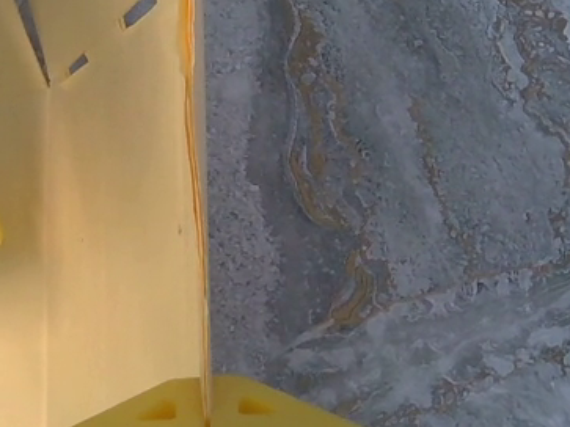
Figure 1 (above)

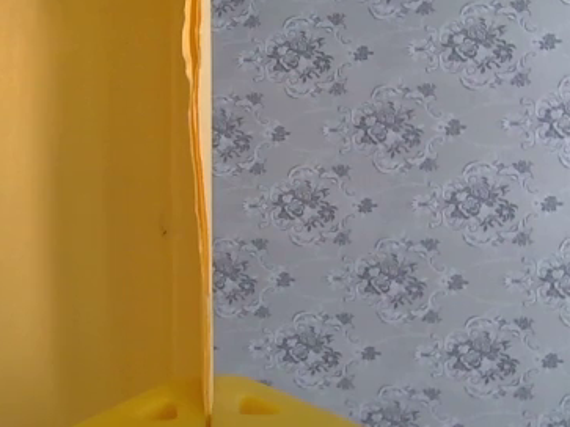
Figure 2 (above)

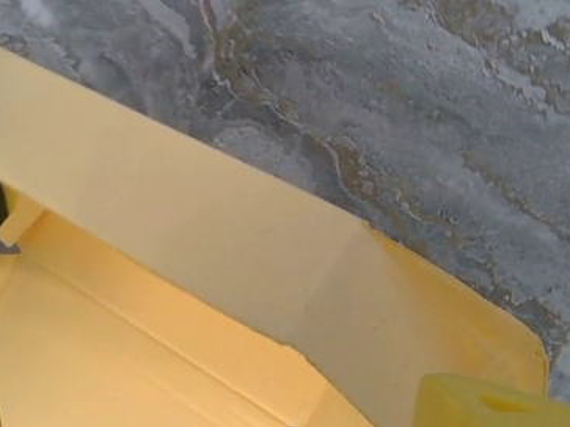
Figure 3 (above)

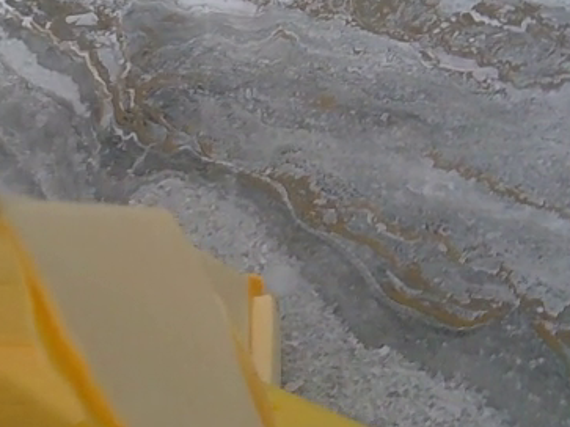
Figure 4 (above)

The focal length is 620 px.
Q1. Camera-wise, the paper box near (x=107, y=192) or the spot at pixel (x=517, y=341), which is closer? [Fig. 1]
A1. paper box near (x=107, y=192)

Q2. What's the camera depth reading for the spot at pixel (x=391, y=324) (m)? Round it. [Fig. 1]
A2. 0.25

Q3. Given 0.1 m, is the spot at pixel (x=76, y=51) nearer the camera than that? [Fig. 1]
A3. No.

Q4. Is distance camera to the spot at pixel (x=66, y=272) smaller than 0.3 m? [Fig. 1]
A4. Yes.

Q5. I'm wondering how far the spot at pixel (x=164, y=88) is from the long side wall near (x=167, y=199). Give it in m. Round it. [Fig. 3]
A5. 0.16

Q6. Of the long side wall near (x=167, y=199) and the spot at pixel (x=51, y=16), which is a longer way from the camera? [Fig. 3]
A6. spot at pixel (x=51, y=16)

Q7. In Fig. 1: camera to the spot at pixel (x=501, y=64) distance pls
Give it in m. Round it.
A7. 0.25

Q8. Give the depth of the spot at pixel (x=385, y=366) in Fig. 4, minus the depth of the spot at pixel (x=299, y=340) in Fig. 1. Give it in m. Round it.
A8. -0.05

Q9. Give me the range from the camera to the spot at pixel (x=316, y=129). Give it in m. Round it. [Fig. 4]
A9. 0.23

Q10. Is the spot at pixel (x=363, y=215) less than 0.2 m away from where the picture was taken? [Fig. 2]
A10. No.

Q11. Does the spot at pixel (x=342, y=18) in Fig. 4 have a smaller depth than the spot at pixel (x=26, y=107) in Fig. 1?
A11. No.

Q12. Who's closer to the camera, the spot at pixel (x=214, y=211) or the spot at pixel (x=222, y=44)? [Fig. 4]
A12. spot at pixel (x=214, y=211)

